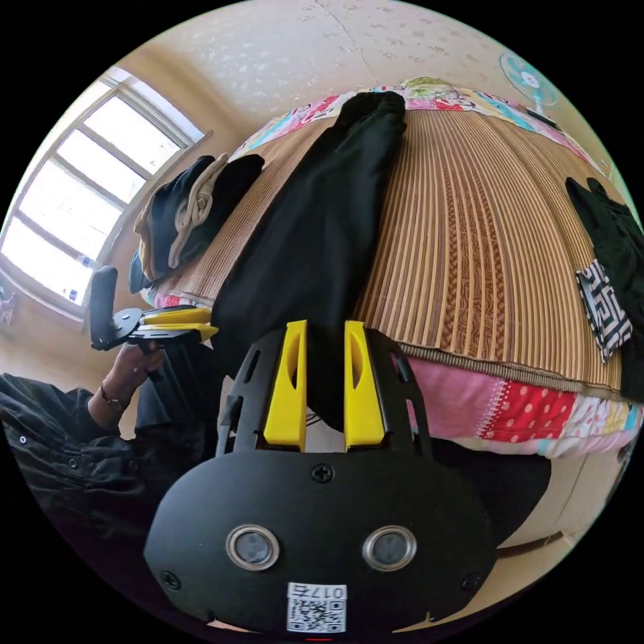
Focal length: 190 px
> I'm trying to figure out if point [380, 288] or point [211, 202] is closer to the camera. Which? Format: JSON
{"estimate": "point [380, 288]"}
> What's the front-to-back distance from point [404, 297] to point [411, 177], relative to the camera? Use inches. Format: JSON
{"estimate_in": 1.8}
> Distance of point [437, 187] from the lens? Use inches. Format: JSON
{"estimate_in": 7.2}
